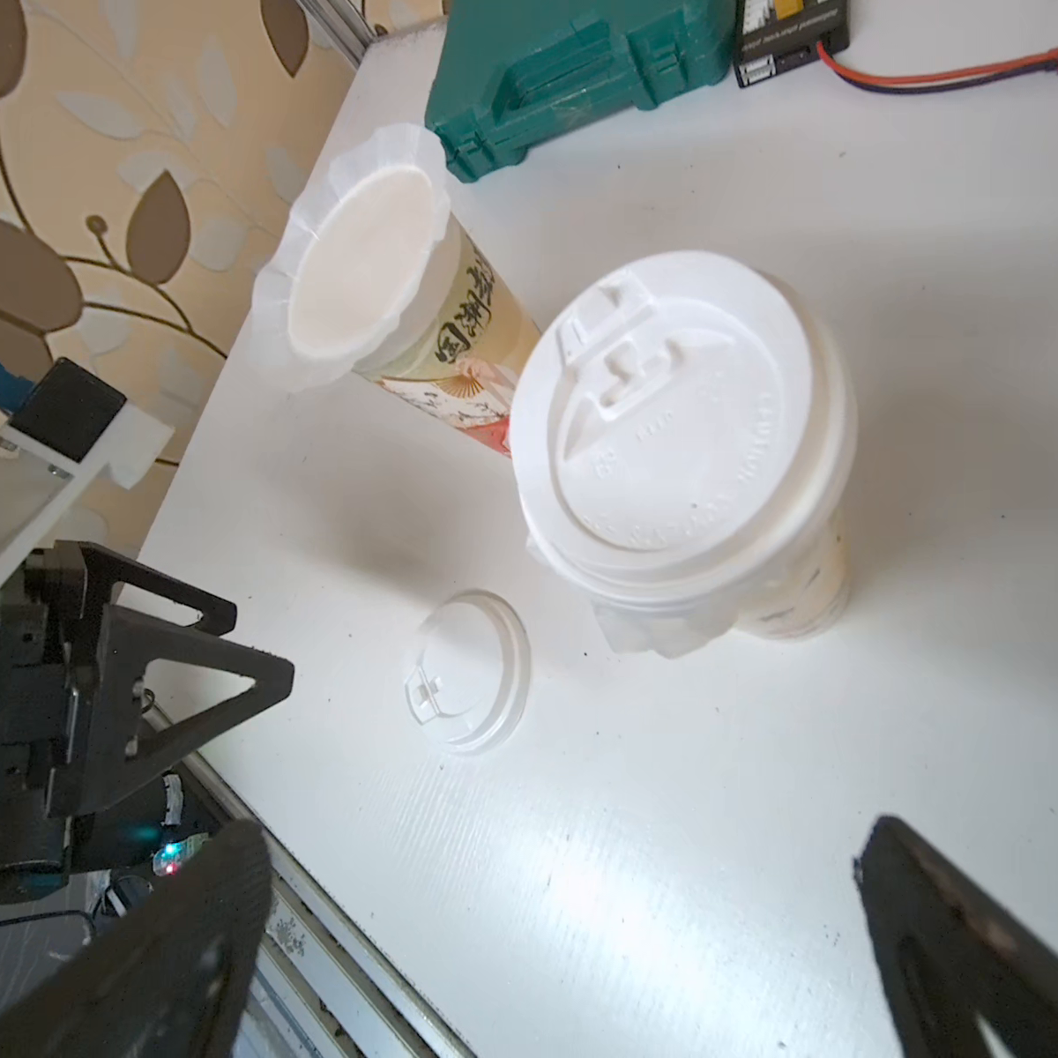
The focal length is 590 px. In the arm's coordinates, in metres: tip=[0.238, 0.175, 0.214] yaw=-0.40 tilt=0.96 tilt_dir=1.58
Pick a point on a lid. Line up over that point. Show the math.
Lid: at (466, 663)
Going straight down, the gripper lands at: (789, 806)
Offset right in the image ≈ -0.174 m
Offset up in the image ≈ 0.070 m
Image right, in the arm's axes = (cos(yaw), sin(yaw)) = (cos(-0.40), sin(-0.40)) = (0.921, -0.389)
Image up, in the arm's axes = (-sin(yaw), cos(yaw)) = (0.389, 0.921)
Move = offset right · image right + offset up · image up = -0.174 · (0.921, -0.389) + 0.070 · (0.389, 0.921) = (-0.133, 0.132) m
Goal = tip + move = (0.238, 0.175) + (-0.133, 0.132) = (0.105, 0.307) m
Distance to move = √((-0.133)² + 0.132²) = 0.187 m
Already lined up (within 0.02 m)? 0.187 ≥ 0.02, so no
